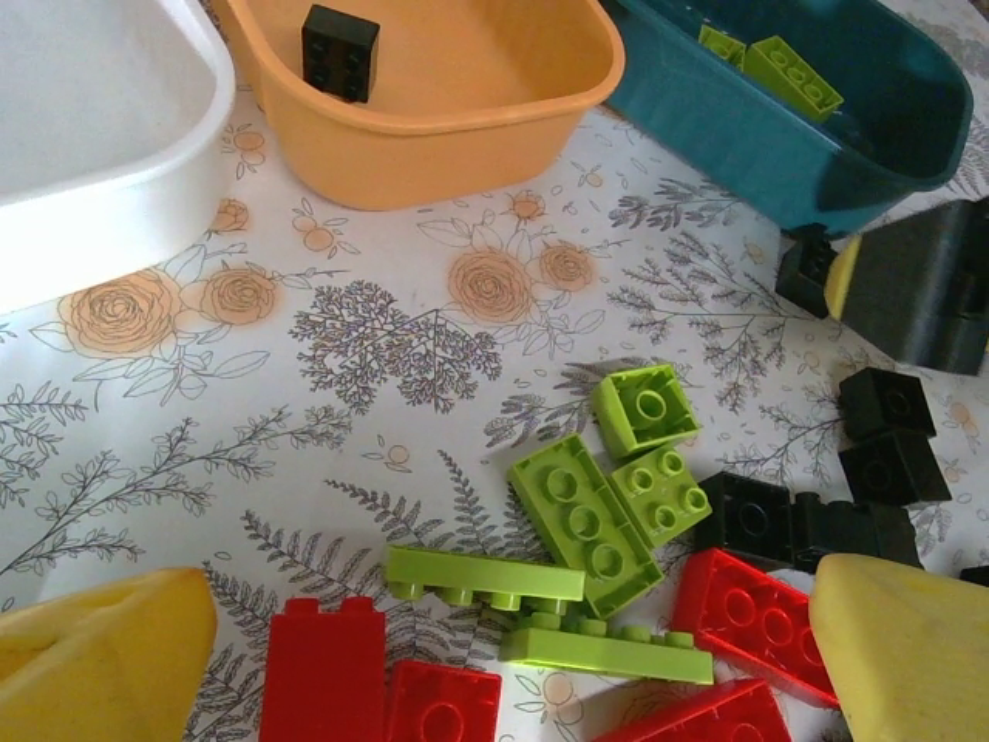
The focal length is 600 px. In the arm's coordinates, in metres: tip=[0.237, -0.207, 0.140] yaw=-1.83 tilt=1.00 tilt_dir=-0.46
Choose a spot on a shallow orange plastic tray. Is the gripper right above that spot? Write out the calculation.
Shallow orange plastic tray: at (486, 84)
Where the gripper would land: (398, 654)
Error right in the image ≈ 0.023 m
Error up in the image ≈ 0.283 m
Image right, in the arm's axes = (cos(yaw), sin(yaw)) = (cos(-1.83), sin(-1.83)) = (-0.256, -0.967)
Image up, in the arm's axes = (-sin(yaw), cos(yaw)) = (0.967, -0.256)
Move = error right × image right + error up × image up = 0.023 × (-0.256, -0.967) + 0.283 × (0.967, -0.256) = (0.268, -0.095) m
New position = tip + move = (0.237, -0.207) + (0.268, -0.095) = (0.505, -0.302) m
Distance to move = √(0.268² + (-0.095)²) = 0.284 m
Lined up (within 0.02 m)? 0.284 ≥ 0.02, so no
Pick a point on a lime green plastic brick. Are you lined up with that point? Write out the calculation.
Lime green plastic brick: at (575, 510)
Where the gripper would land: (398, 654)
Error right in the image ≈ 0.060 m
Error up in the image ≈ 0.049 m
Image right, in the arm's axes = (cos(yaw), sin(yaw)) = (cos(-1.83), sin(-1.83)) = (-0.256, -0.967)
Image up, in the arm's axes = (-sin(yaw), cos(yaw)) = (0.967, -0.256)
Move = error right × image right + error up × image up = 0.060 × (-0.256, -0.967) + 0.049 × (0.967, -0.256) = (0.032, -0.071) m
New position = tip + move = (0.237, -0.207) + (0.032, -0.071) = (0.269, -0.278) m
Distance to move = √(0.032² + (-0.071)²) = 0.078 m
Lined up (within 0.02 m)? 0.078 ≥ 0.02, so no
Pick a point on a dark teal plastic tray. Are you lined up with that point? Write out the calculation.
Dark teal plastic tray: at (832, 173)
Where the gripper would land: (398, 654)
Error right in the image ≈ 0.191 m
Error up in the image ≈ 0.217 m
Image right, in the arm's axes = (cos(yaw), sin(yaw)) = (cos(-1.83), sin(-1.83)) = (-0.256, -0.967)
Image up, in the arm's axes = (-sin(yaw), cos(yaw)) = (0.967, -0.256)
Move = error right × image right + error up × image up = 0.191 × (-0.256, -0.967) + 0.217 × (0.967, -0.256) = (0.161, -0.240) m
New position = tip + move = (0.237, -0.207) + (0.161, -0.240) = (0.398, -0.447) m
Distance to move = √(0.161² + (-0.240)²) = 0.289 m
Lined up (within 0.02 m)? 0.289 ≥ 0.02, so no
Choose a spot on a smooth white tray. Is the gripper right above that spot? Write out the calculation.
Smooth white tray: at (115, 85)
Where the gripper would land: (398, 654)
Error right in the image ≈ -0.144 m
Error up in the image ≈ 0.223 m
Image right, in the arm's axes = (cos(yaw), sin(yaw)) = (cos(-1.83), sin(-1.83)) = (-0.256, -0.967)
Image up, in the arm's axes = (-sin(yaw), cos(yaw)) = (0.967, -0.256)
Move = error right × image right + error up × image up = -0.144 × (-0.256, -0.967) + 0.223 × (0.967, -0.256) = (0.253, 0.082) m
New position = tip + move = (0.237, -0.207) + (0.253, 0.082) = (0.490, -0.125) m
Distance to move = √(0.253² + 0.082²) = 0.266 m
Lined up (within 0.02 m)? 0.266 ≥ 0.02, so no
